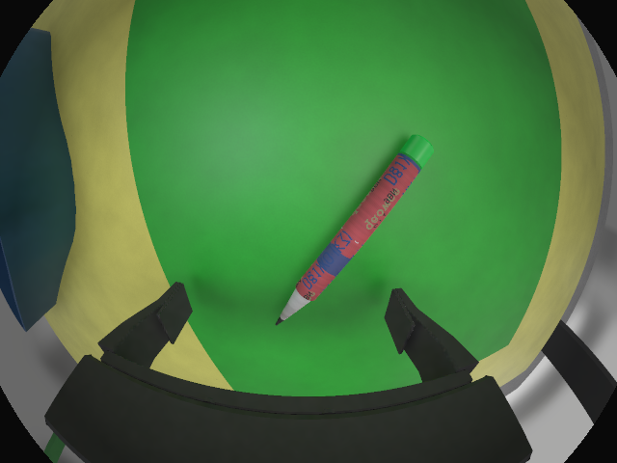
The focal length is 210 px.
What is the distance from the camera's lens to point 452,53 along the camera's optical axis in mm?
68

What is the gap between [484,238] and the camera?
104 millimetres

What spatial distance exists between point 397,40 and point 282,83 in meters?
0.062

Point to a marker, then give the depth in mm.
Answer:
(361,223), 88 mm

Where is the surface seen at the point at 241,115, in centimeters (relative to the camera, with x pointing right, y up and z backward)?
(-3.0, 5.2, -8.3)

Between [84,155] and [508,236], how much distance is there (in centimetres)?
30.1

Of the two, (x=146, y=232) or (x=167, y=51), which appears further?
(x=146, y=232)

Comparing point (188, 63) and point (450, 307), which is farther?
point (450, 307)

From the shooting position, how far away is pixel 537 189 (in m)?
0.092

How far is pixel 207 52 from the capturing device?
70 millimetres

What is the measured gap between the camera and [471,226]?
0.101 metres

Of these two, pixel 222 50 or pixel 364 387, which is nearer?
pixel 222 50

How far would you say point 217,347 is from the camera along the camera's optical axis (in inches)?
5.22

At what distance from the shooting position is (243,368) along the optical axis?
141 millimetres

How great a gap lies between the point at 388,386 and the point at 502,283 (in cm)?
13.7

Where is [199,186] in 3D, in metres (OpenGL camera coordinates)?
(-0.053, 0.022, -0.093)

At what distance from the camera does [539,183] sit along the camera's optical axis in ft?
0.296

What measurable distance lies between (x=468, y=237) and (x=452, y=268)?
0.021m
